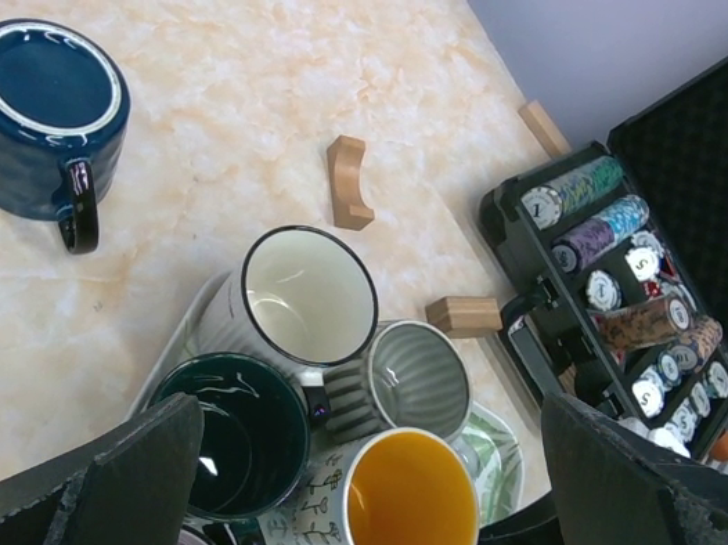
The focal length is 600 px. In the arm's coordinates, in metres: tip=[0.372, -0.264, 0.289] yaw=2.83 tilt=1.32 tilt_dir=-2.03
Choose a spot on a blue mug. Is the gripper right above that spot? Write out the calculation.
Blue mug: pixel (43, 111)
Where the gripper would land: (149, 517)
Error right in the picture ≈ -0.102 m
Error up in the picture ≈ 0.193 m
Picture right, in the arm's axes = (cos(yaw), sin(yaw)) = (cos(2.83), sin(2.83)) = (-0.952, 0.307)
Picture up, in the arm's axes = (-sin(yaw), cos(yaw)) = (-0.307, -0.952)
Move = error right · picture right + error up · picture up = -0.102 · (-0.952, 0.307) + 0.193 · (-0.307, -0.952) = (0.038, -0.215) m
New position = tip + move = (0.372, -0.264) + (0.038, -0.215) = (0.410, -0.479) m
Length of the move = √(0.038² + (-0.215)²) = 0.218 m
Lined up (within 0.02 m)? 0.218 ≥ 0.02, so no
